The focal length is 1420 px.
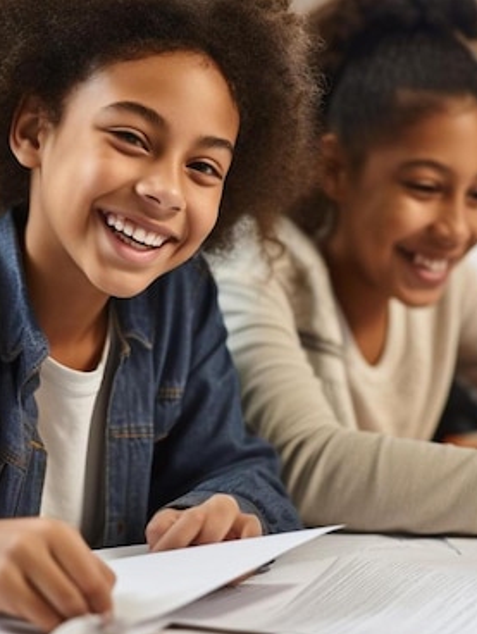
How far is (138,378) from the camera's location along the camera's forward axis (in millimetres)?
1189

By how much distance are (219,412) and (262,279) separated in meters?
0.22

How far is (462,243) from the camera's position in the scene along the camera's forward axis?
1452mm

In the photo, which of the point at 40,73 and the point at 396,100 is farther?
the point at 396,100

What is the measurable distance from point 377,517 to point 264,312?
10.6 inches

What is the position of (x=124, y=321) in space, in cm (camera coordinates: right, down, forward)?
(-10, 0, 119)

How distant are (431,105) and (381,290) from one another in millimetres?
207

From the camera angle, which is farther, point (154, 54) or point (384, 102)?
point (384, 102)

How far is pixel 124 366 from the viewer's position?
118 centimetres

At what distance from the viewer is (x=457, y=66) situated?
57.6 inches

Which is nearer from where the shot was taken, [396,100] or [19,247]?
[19,247]

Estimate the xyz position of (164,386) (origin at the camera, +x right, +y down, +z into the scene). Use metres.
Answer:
(-0.06, 0.06, 1.21)

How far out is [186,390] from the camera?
1.22 metres

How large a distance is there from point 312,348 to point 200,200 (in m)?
0.37

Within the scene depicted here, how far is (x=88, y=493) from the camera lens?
1184 millimetres

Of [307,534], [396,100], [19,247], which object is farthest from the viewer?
[396,100]

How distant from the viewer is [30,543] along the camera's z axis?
2.69 feet

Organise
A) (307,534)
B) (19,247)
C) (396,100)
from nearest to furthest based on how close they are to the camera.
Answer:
(307,534)
(19,247)
(396,100)

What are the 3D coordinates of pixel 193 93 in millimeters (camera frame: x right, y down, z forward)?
(-35, -172, 1097)

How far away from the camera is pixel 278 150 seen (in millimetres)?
1264

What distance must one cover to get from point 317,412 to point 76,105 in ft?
1.19

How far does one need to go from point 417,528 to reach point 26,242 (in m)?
0.40

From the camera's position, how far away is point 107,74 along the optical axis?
1102 millimetres
